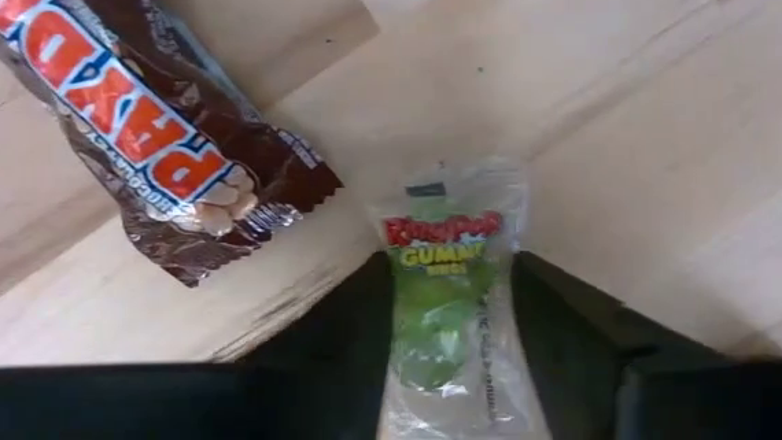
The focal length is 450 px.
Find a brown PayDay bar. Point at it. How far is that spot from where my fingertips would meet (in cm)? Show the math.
Where the fingertips would meet: pixel (461, 272), depth ~ 10.9 cm
Brown PayDay bar: pixel (213, 177), depth ~ 8.4 cm
Forward = object depth - fingertip depth = 8.4 - 10.9 = -2.5 cm
Right of the fingertips ~ -4.9 cm
Down from the fingertips ~ -2.2 cm
Total distance = sqrt(forward**2 + right**2 + down**2) = sqrt((-2.5)**2 + (-4.9)**2 + (-2.2)**2) = 5.9 cm
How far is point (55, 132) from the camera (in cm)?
9.5
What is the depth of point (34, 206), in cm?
9.7
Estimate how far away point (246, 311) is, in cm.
10.6
